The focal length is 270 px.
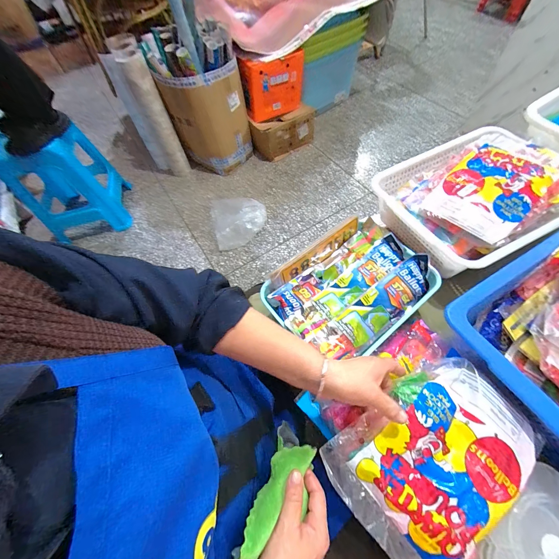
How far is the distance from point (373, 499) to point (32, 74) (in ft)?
5.627

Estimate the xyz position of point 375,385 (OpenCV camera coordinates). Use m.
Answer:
(0.113, 0.125, 0.314)

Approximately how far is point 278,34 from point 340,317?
176.4 cm

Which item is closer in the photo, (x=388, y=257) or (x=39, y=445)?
(x=39, y=445)

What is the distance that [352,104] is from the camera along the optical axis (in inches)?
76.85

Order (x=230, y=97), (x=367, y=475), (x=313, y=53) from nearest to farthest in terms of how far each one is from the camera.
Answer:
1. (x=367, y=475)
2. (x=230, y=97)
3. (x=313, y=53)

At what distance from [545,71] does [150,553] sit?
2.123 m

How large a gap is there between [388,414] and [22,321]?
35.3 cm

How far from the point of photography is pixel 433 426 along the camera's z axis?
342mm

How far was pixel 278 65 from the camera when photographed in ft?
4.886

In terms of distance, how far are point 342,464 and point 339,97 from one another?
2.265 meters

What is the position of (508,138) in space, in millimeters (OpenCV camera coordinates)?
(497, -307, 578)

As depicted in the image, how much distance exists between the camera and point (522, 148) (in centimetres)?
57.0

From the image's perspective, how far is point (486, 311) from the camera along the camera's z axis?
45.6 cm

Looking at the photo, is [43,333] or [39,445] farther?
[43,333]

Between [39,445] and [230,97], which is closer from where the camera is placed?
[39,445]

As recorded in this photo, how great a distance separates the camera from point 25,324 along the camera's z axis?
0.544ft

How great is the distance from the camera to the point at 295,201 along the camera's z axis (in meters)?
1.452

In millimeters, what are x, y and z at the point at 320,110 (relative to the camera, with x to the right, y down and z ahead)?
(294, -1210, 1904)

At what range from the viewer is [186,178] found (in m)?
1.629

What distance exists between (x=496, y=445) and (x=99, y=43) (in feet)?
7.092

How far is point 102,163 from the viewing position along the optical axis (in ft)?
4.899

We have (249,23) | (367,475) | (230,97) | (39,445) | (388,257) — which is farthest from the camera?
(249,23)
